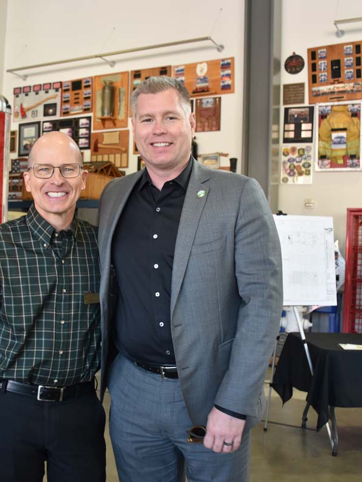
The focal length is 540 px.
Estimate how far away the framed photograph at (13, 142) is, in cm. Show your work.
Edge pixels: (13, 130), (12, 152)
Physical span ≈ 35.9 cm
Span in the image = √((13 − 12)² + (152 − 130)²) = 22 px
Depth = focal length × physical span ÷ span in the image = 540 × 35.9 ÷ 22 = 881.2 cm
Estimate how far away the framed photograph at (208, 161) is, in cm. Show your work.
Edge pixels: (197, 160), (219, 160)
Physical span ≈ 28.5 cm
Span in the image = 219 − 197 = 22 px
Depth = focal length × physical span ÷ span in the image = 540 × 28.5 ÷ 22 = 699.5 cm
